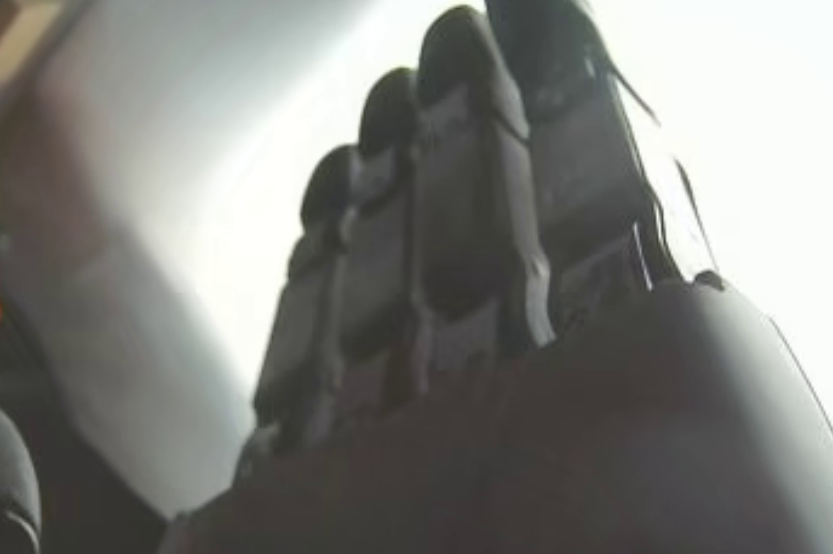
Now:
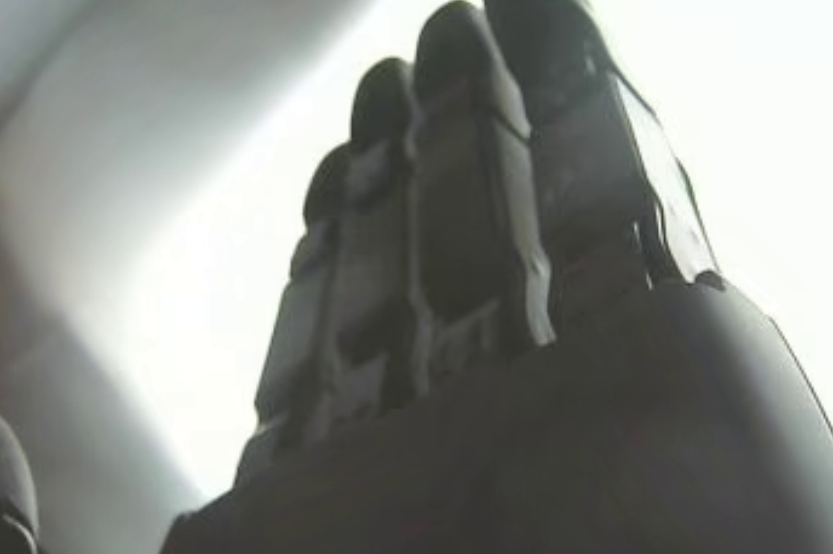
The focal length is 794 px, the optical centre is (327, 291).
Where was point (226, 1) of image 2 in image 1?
out of view
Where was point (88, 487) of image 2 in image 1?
[149, 400]
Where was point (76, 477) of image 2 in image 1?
[138, 389]
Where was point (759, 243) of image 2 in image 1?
out of view
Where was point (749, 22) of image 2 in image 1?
out of view
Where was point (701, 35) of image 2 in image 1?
out of view
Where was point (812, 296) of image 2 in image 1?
out of view
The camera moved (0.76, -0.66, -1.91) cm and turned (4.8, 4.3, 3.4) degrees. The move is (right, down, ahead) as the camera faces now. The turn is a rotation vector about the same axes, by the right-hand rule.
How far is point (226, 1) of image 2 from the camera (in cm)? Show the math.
In image 1: out of view, so can't triangulate
Depth by eye ~ 39.5 cm
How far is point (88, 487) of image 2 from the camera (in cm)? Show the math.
In image 1: (149, 400)
Lens distortion: small
Without the rotation = (149, 400) rotated by (-4.8, -4.3, -3.4) degrees = (91, 484)
Shift in x = 91 - 88 = 3 px, too small to triangulate
Depth by eye ~ 55.5 cm
